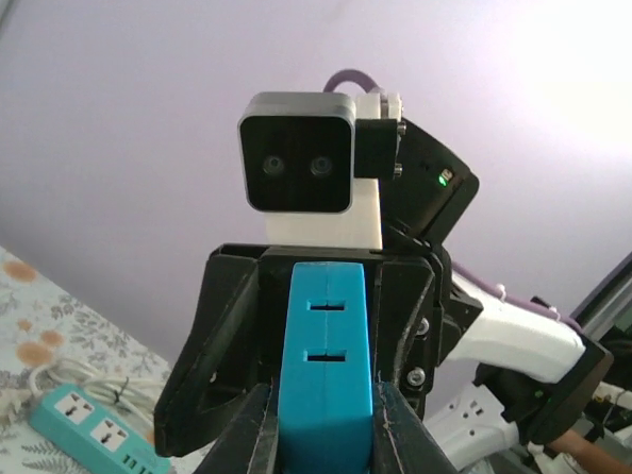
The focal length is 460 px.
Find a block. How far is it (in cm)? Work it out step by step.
Location: (328, 381)
Opposite edges: (280, 379), (371, 379)
Span in the image = 371 - 280 = 91 px
Actual span ≈ 1.6 cm
Distance from the camera = focal length * actual span / span in the image = 460 * 1.6 / 91 = 8.1 cm
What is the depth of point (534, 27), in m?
0.647
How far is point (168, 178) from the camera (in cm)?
72.2
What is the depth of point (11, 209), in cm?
75.6
